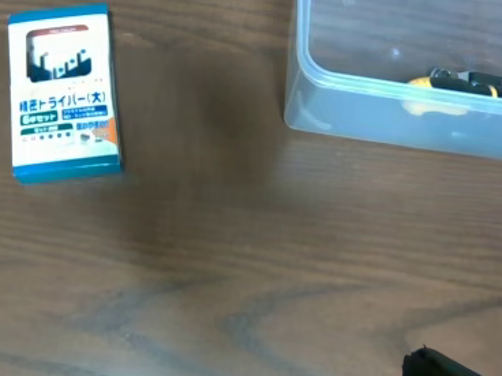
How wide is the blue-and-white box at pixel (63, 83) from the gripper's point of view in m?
around 0.077 m
